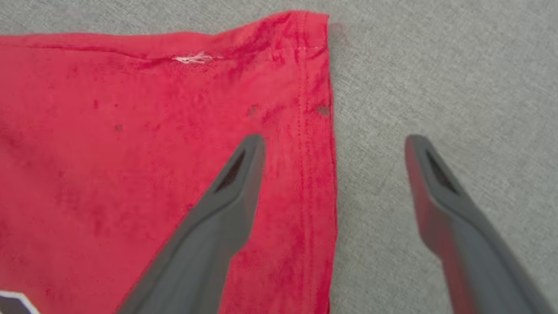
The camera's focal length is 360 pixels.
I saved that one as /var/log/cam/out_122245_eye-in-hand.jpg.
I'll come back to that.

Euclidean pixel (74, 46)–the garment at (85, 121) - 4 centimetres
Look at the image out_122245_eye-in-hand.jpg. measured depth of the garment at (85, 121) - 21 centimetres
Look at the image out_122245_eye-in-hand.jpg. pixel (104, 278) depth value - 20 centimetres
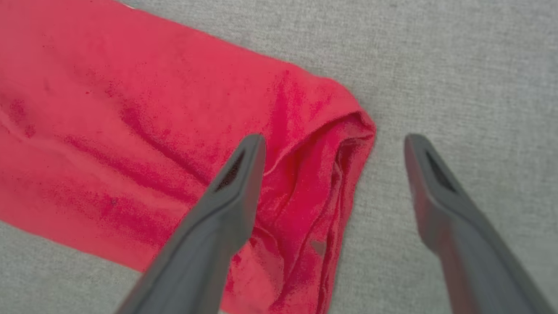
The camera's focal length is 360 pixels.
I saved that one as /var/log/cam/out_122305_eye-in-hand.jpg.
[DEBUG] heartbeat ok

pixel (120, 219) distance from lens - 20 centimetres
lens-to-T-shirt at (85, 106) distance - 21 centimetres
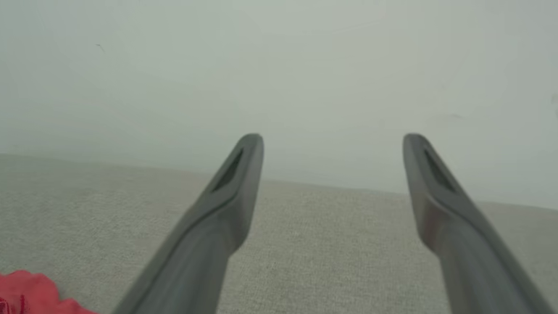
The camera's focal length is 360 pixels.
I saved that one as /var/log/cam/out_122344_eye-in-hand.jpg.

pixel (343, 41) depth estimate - 56 centimetres
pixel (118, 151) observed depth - 78 centimetres
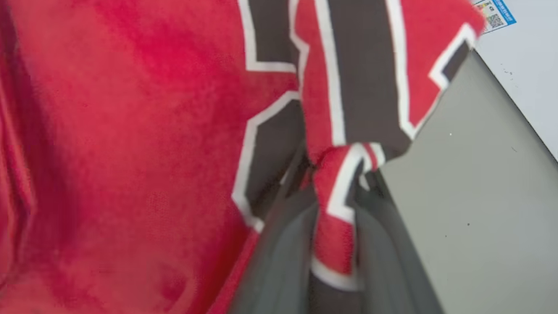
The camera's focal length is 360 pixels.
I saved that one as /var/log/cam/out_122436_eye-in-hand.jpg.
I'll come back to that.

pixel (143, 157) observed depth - 13 centimetres
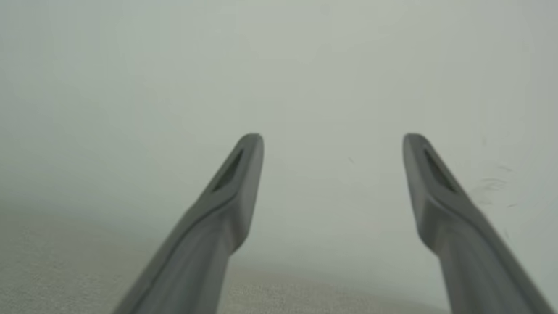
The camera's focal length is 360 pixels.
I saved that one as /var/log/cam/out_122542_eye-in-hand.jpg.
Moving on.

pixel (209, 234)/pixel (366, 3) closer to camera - pixel (209, 234)
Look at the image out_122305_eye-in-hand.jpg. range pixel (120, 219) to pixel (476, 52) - 20 centimetres
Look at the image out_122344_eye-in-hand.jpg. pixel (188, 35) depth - 64 centimetres
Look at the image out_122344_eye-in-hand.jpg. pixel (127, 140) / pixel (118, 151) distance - 4 centimetres
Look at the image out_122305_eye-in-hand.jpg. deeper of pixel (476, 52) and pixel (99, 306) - pixel (99, 306)
